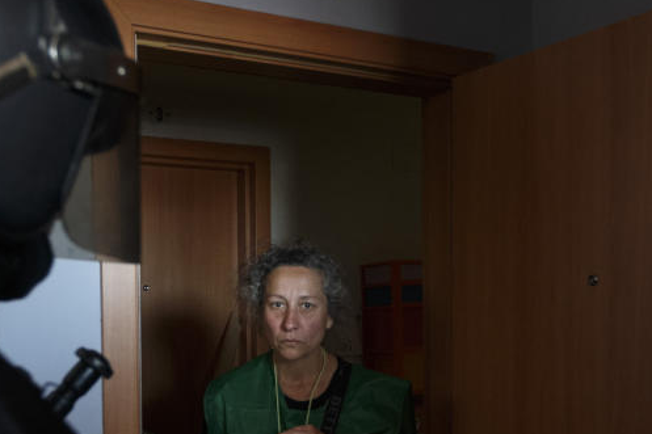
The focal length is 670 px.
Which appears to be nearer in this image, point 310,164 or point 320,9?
point 320,9

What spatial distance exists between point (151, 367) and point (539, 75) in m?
1.94

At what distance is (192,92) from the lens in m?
2.87

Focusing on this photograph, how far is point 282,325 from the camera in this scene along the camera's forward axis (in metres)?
1.60

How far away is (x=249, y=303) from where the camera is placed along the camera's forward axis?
1.79m

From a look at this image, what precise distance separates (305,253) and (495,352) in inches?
21.1

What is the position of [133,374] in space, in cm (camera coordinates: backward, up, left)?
(-144, -35, 43)

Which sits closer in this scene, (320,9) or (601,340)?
(601,340)

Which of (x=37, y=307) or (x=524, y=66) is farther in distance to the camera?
(x=524, y=66)

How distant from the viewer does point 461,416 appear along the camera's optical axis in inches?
70.0

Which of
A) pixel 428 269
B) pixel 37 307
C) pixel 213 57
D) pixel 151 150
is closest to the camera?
pixel 37 307

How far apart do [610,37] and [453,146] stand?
21.0 inches

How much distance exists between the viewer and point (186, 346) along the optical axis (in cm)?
287

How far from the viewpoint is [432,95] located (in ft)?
6.53

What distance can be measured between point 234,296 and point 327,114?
0.95 m

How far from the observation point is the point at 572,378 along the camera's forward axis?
1475 mm

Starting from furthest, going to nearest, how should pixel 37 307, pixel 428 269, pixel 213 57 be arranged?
pixel 428 269 → pixel 213 57 → pixel 37 307

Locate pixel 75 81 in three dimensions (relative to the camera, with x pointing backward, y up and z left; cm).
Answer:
(-55, 11, 20)

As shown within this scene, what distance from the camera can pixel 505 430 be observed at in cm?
163

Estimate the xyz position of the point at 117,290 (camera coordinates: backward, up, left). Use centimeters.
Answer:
(-143, -16, 45)

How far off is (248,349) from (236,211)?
608 mm

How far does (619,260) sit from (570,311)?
0.16m

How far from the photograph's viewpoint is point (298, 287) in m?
1.63
